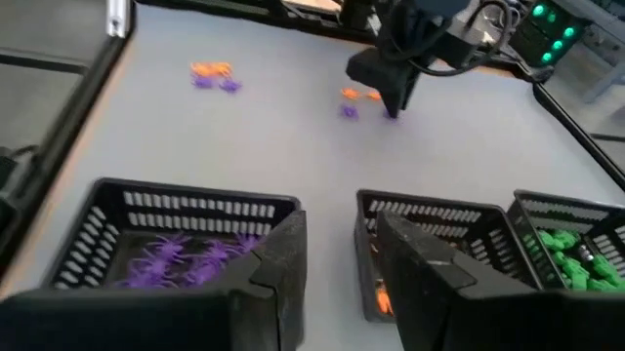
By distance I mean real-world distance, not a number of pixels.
spatial distance the point at x=434, y=219 to the point at x=521, y=233:
9.5 centimetres
viewer distance to the point at x=521, y=233:
32.4 centimetres
the point at x=413, y=19 distance to camera:
33.5 centimetres
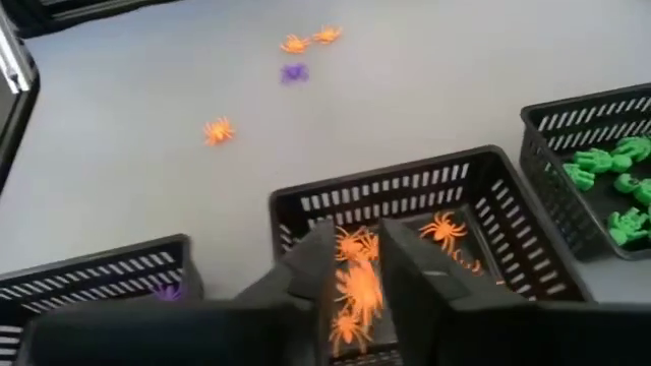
spatial distance the point at x=130, y=60 to the point at x=168, y=182:
21.0 centimetres
viewer distance to the point at x=99, y=54:
42.0 centimetres
the point at x=168, y=182 distance to camera:
29.9 centimetres
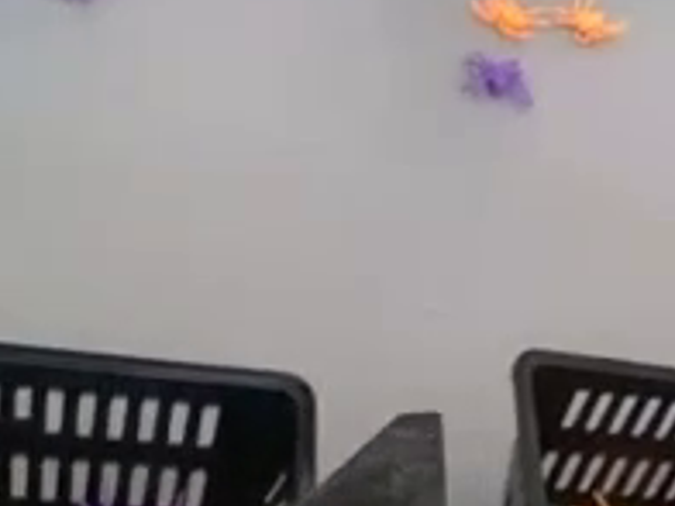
spatial distance the point at x=662, y=170 to the point at x=98, y=356:
26.1 centimetres
viewer distance to the point at x=662, y=170:
43.6 centimetres
the point at x=98, y=356 distance to camera:
25.9 centimetres
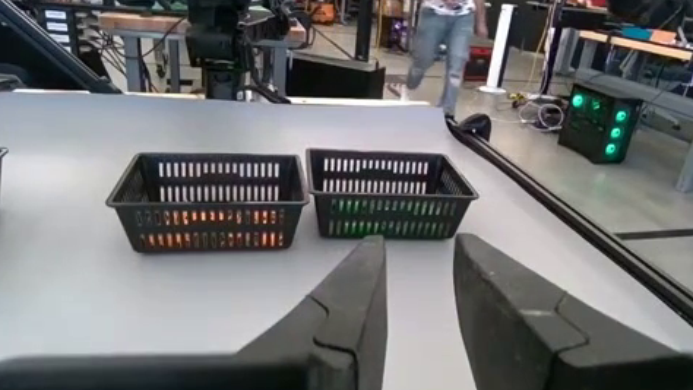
spatial distance the point at x=241, y=183 to the point at x=277, y=105:
35.4 centimetres
viewer distance to the point at x=525, y=81:
471.9 centimetres
the point at x=350, y=268 distance to camera:
8.6 centimetres
